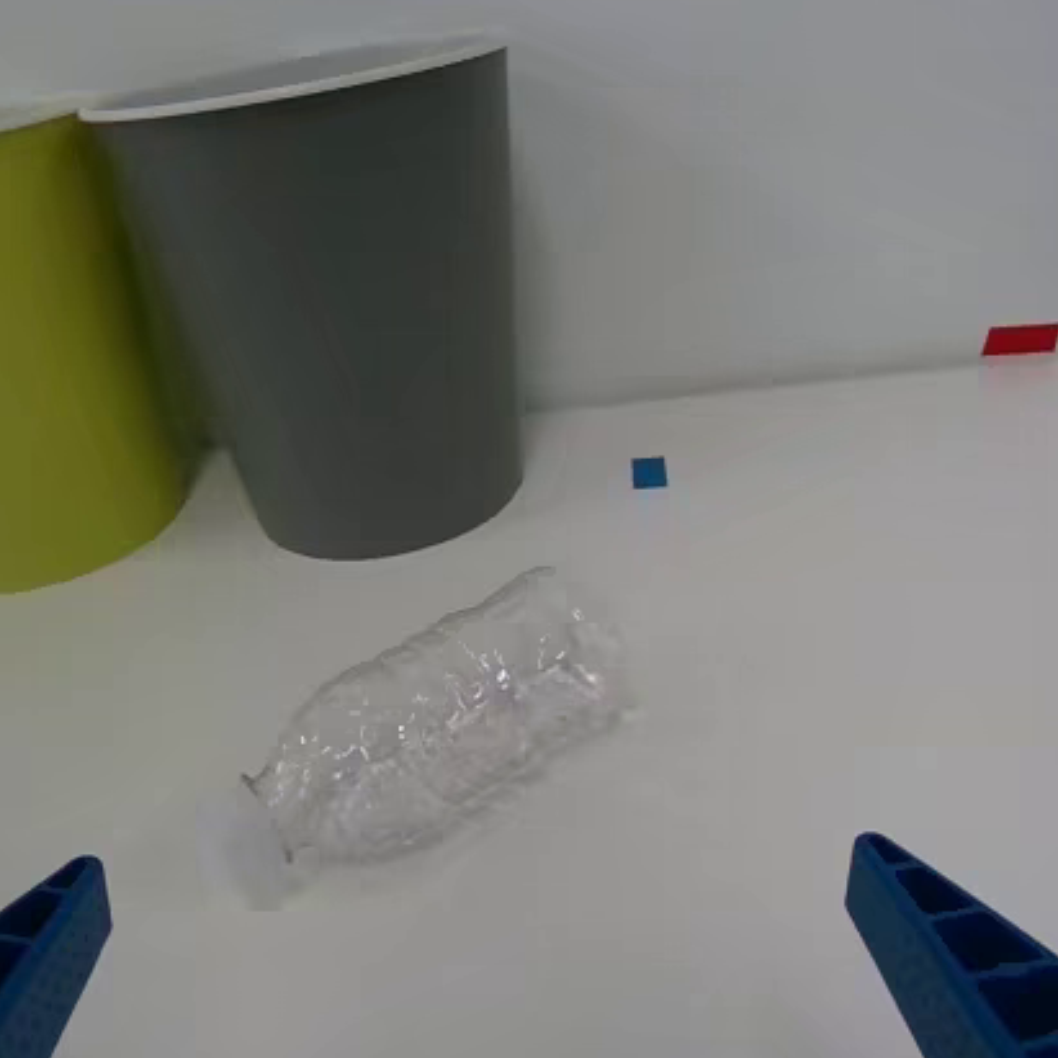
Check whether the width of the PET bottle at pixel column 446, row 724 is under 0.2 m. Yes
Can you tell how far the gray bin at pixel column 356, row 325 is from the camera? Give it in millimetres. 460 mm from the camera.
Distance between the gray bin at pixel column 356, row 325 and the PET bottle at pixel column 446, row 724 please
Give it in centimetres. Around 19.7 cm.
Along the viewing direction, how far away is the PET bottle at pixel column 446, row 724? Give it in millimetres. It's about 369 mm away.
